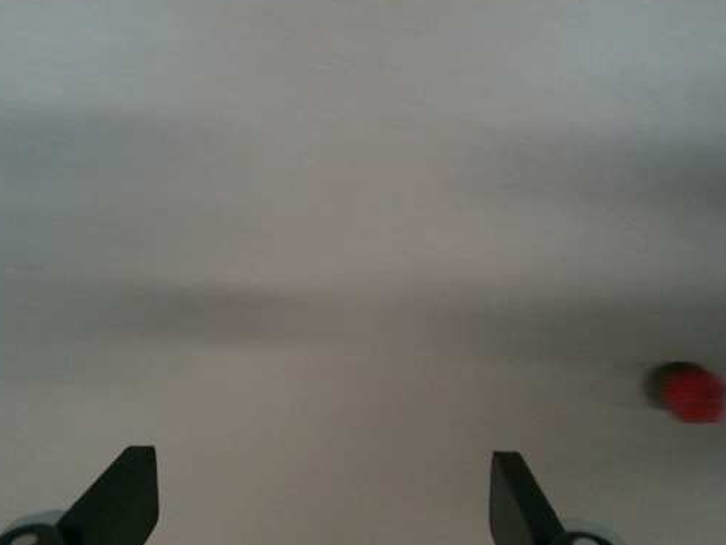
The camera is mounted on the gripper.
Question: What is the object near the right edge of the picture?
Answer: It is a small, rounded red object that resembles a raspberry, with a dark area on its left side.

Question: distance camera the berry @ 691,391
[millimetres] No need to be exact.
Answer: 306

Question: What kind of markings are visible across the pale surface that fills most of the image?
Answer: The pale surface shows soft, blurred darker bands that resemble shadows.

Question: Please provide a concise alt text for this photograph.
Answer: A blurry view from a gripper shows its two dark fingers above a pale surface with a small red object on it.

